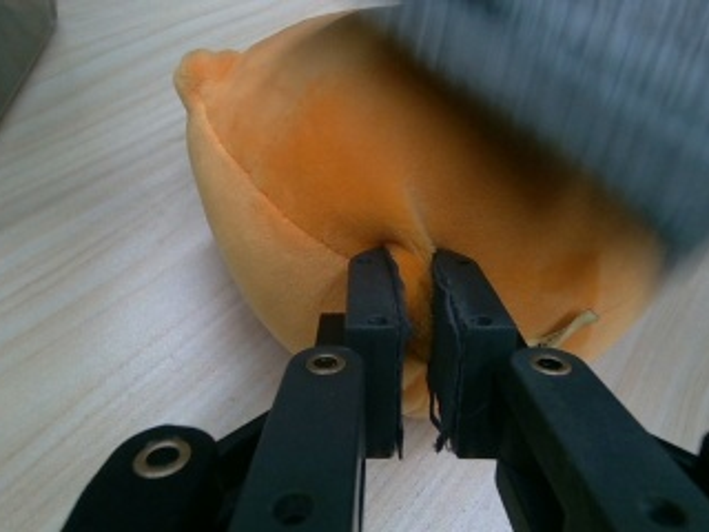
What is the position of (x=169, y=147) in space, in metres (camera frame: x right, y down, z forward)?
(-0.076, -0.049, 0.200)

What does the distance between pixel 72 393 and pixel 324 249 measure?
96 millimetres

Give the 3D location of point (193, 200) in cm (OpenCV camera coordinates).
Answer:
(-6.2, -2.5, 18.7)

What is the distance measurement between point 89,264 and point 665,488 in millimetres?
170

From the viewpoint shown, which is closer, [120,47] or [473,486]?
[473,486]

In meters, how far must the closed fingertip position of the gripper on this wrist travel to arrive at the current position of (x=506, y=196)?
0.04

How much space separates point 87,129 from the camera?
0.648 feet

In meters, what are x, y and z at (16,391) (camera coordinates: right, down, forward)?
(-0.096, 0.036, 0.138)

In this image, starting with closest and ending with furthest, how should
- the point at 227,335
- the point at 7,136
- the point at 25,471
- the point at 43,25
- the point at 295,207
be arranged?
the point at 295,207 < the point at 25,471 < the point at 227,335 < the point at 7,136 < the point at 43,25

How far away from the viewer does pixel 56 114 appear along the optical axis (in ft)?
0.66

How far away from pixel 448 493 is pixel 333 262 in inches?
3.47

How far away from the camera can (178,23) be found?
249 millimetres

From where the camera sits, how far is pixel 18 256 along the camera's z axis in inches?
6.37

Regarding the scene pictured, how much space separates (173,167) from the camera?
0.20m

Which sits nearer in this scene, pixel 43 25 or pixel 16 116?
pixel 16 116

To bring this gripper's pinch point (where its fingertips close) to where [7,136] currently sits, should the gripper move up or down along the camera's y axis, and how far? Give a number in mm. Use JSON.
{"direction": "up", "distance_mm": 58}

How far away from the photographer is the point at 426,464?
0.478ft

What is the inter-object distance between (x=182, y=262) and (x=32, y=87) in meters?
0.11

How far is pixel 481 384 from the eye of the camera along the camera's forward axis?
7.0 centimetres

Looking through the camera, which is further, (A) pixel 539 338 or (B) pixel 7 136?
(B) pixel 7 136

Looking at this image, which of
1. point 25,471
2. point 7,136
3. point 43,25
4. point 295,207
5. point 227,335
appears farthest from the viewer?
point 43,25

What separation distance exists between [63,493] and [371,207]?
111 mm

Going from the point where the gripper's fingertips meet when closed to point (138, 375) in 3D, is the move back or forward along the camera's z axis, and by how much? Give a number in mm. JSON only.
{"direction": "forward", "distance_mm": 33}

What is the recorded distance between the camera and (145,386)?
14.5 cm

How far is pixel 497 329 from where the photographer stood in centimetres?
6.8

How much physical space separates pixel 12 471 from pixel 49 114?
0.14 meters

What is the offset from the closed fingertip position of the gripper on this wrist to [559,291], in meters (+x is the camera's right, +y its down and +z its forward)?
(0.035, -0.002, -0.002)
